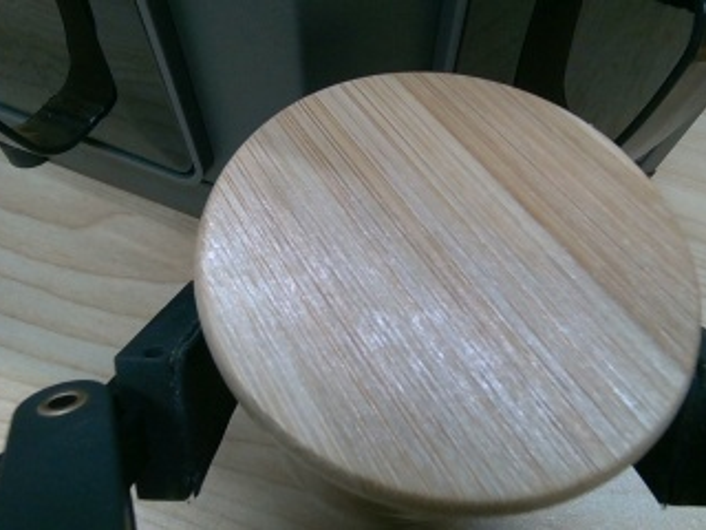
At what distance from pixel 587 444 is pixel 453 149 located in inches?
1.74

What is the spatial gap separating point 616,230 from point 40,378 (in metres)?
0.147

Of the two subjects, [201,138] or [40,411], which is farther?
[201,138]

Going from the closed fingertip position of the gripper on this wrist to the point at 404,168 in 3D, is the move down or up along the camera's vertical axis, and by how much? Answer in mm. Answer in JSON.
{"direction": "up", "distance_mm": 21}

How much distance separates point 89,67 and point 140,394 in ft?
0.267

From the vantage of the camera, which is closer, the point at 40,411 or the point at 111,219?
the point at 40,411

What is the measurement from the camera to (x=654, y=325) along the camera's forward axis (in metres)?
0.061

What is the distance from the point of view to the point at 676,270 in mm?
64

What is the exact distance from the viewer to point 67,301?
0.149 metres

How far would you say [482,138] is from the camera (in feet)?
0.241

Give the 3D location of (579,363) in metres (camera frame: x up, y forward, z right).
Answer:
(-0.012, 0.059, 0.028)

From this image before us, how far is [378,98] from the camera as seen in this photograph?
7.7 cm

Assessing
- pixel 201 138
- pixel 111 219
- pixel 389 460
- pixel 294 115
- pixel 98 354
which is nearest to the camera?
pixel 389 460

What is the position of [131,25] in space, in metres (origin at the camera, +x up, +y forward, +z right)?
(0.048, 0.097, -0.045)

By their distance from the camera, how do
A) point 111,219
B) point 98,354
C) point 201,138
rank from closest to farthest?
point 201,138 → point 98,354 → point 111,219

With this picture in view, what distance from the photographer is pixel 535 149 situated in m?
0.073

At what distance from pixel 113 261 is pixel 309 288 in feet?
0.383

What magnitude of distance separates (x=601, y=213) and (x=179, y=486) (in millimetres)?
75

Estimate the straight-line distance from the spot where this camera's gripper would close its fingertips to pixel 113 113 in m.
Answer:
0.088

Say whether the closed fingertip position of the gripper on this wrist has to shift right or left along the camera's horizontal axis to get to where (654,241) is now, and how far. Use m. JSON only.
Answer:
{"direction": "right", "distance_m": 0.031}

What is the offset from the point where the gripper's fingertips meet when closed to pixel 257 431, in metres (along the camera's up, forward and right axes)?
(-0.035, 0.009, -0.036)

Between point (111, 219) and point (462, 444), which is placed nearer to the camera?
point (462, 444)

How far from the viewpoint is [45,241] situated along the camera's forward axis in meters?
0.160

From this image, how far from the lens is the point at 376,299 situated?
63mm

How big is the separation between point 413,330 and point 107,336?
0.115 metres

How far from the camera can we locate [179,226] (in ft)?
0.538

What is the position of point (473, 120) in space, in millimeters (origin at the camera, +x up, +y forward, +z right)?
(23, 75, 19)
